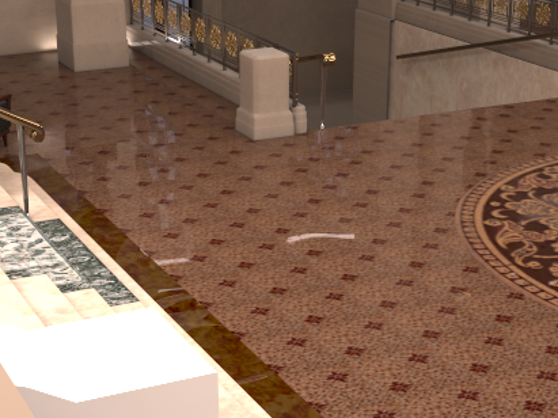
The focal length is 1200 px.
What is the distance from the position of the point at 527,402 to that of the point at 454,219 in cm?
315

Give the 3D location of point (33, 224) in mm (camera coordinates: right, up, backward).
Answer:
(-1788, -119, -8740)

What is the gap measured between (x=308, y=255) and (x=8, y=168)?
10.2ft

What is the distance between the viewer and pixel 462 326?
306 inches

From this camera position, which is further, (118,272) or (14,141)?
(14,141)

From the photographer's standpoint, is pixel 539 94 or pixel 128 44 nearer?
pixel 539 94

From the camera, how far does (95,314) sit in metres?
7.23

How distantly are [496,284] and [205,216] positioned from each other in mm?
2572

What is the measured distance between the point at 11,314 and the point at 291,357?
177 cm

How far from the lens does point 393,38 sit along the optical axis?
18.2m

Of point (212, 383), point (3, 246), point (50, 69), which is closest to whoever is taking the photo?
point (212, 383)

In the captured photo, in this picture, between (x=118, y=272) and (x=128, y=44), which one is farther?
(x=128, y=44)

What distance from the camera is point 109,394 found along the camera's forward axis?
5158 millimetres

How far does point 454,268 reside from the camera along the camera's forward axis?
8.76 m

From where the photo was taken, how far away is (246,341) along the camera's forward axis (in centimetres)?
756

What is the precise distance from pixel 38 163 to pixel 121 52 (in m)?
4.10

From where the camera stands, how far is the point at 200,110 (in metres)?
13.1

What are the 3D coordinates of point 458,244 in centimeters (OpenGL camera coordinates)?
(138, -28, -921)

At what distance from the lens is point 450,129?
12352 mm

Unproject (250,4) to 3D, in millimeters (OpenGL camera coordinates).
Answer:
(-586, 4154, -25121)

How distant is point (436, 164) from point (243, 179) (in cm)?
184

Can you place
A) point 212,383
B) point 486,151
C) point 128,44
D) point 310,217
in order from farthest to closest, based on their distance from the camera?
1. point 128,44
2. point 486,151
3. point 310,217
4. point 212,383

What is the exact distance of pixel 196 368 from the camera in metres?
5.40
